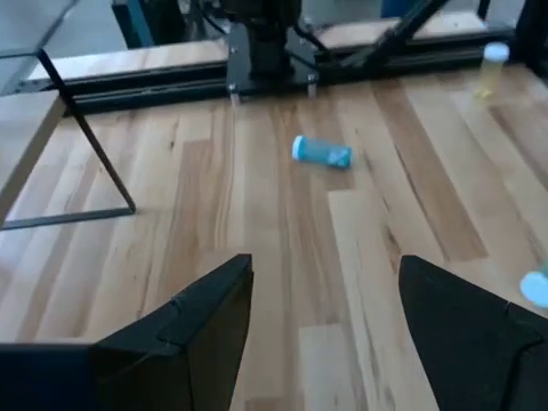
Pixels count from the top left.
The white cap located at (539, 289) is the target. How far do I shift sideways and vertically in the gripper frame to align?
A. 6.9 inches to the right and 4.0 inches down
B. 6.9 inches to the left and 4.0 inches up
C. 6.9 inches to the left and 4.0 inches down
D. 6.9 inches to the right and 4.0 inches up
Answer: A. 6.9 inches to the right and 4.0 inches down
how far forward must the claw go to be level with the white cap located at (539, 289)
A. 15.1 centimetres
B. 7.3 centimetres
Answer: A. 15.1 centimetres
